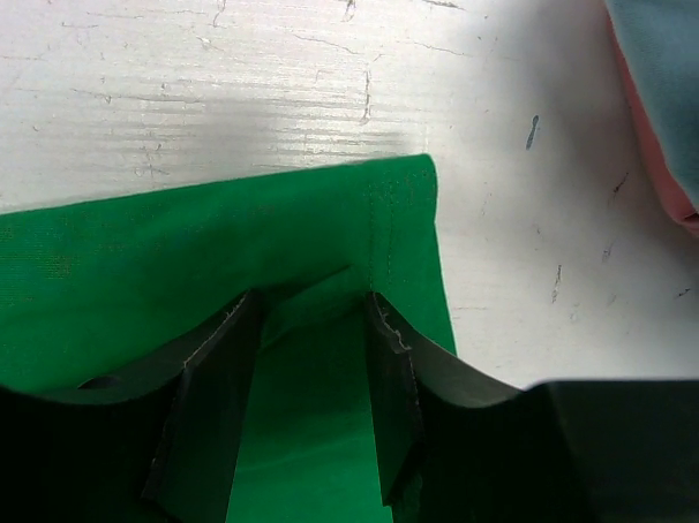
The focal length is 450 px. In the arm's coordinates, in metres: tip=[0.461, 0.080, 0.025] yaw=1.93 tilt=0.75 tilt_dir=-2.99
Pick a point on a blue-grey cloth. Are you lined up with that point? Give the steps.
Blue-grey cloth: pixel (660, 39)
Where the gripper would land if lowered straight down: (309, 300)
Error right in the picture ≈ 0.077 m
Error up in the picture ≈ 0.075 m
Picture right, in the arm's axes = (cos(yaw), sin(yaw)) = (cos(1.93), sin(1.93)) = (-0.352, 0.936)
Picture up, in the arm's axes = (-sin(yaw), cos(yaw)) = (-0.936, -0.352)
Move = error right × picture right + error up × picture up = 0.077 × (-0.352, 0.936) + 0.075 × (-0.936, -0.352) = (-0.097, 0.046) m
Target = tip + move = (0.461, 0.080) + (-0.097, 0.046) = (0.364, 0.126) m
Distance to move = √((-0.097)² + 0.046²) = 0.107 m
Lined up (within 0.02 m)? 0.107 ≥ 0.02, so no
